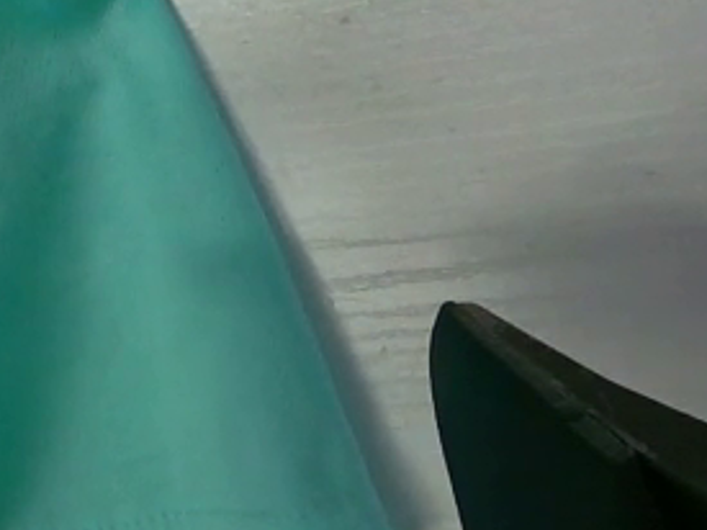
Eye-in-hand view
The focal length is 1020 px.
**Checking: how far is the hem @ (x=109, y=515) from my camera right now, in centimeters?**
21.5 cm.

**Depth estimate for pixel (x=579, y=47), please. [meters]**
0.177 m.

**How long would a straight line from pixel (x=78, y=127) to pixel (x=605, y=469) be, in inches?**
5.6 in.

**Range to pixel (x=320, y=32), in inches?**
7.5 in.

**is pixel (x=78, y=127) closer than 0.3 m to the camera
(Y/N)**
Y.

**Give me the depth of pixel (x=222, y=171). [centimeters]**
20.2 cm.

